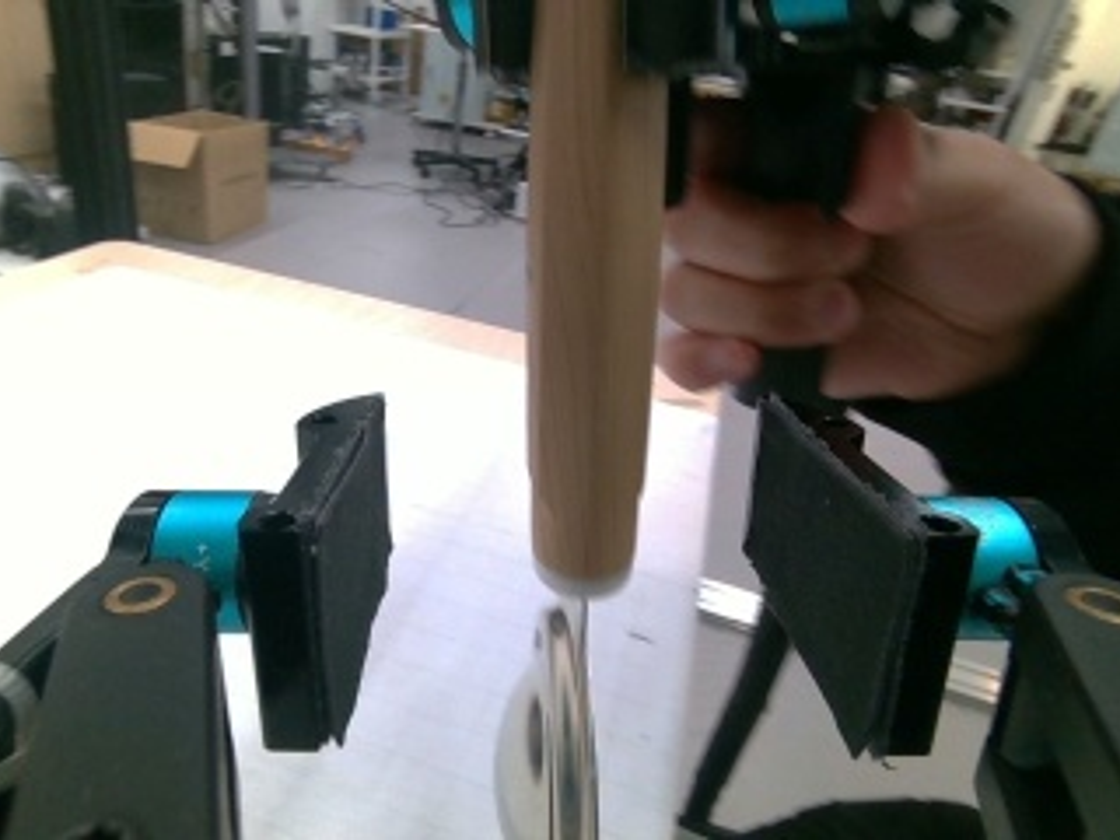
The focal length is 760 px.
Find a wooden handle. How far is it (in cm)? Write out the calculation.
Pixel: (582, 253)
Endpoints: (530, 297), (656, 297)
Size in pixels = 656 - 530 = 126 px
Physical size ≈ 2.1 cm
Depth = focal length × physical size / size in pixels = 760 × 2.1 / 126 = 12.7 cm
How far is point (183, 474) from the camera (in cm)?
39.4
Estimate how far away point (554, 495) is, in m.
0.135
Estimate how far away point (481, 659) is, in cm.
31.0
